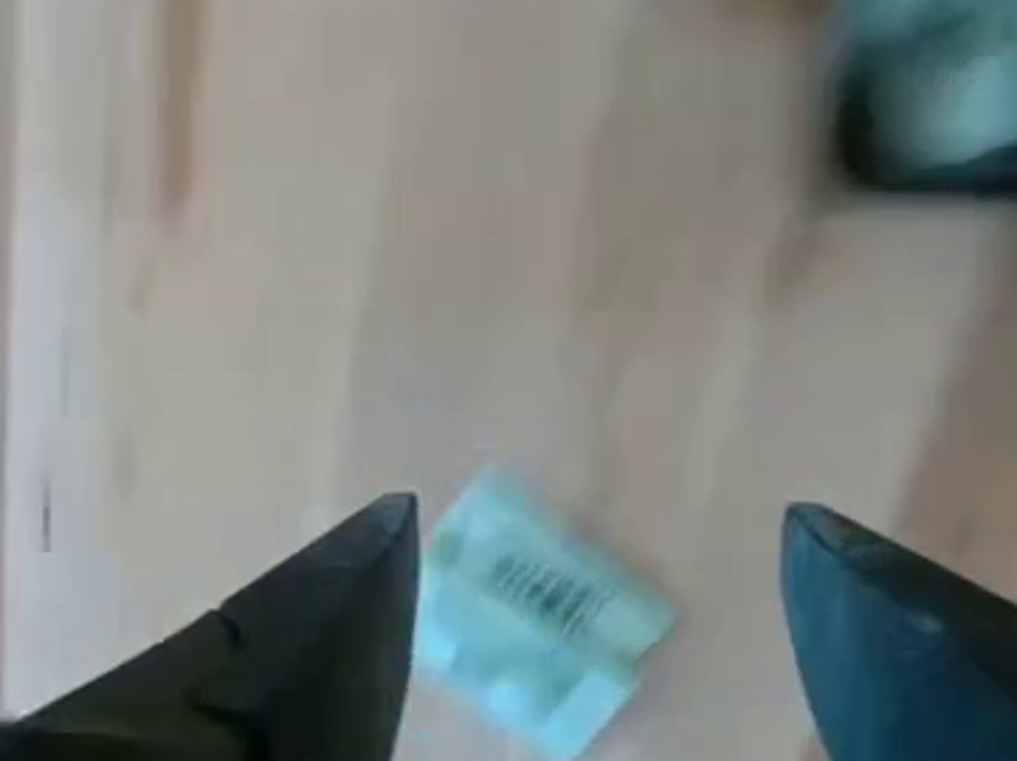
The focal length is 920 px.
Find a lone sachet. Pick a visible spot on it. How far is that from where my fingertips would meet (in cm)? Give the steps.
Where the fingertips would meet: pixel (616, 551), depth ≈ 11.0 cm
Lone sachet: pixel (531, 615), depth ≈ 22.9 cm
Forward = object depth − fingertip depth = 22.9 − 11.0 = 11.9 cm
Right of the fingertips ≈ -1.0 cm
Down from the fingertips ≈ 3.7 cm
Straight-line distance = √(forward² + right² + down²) = √(11.9² + (-1.0)² + 3.7²) = 12.5 cm
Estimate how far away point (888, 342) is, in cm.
20.6
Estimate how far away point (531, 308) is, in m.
0.213
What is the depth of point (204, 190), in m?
0.214
